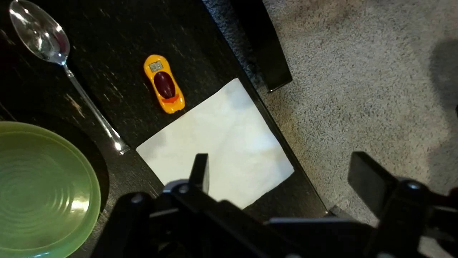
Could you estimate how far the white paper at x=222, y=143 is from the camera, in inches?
14.4 in
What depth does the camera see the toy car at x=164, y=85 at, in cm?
31.8 cm
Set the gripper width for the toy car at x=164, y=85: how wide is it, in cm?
2.7 cm
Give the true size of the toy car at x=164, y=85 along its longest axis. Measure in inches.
2.9 in
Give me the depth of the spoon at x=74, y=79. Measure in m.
0.309 m
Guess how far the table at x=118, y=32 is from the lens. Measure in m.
0.316 m
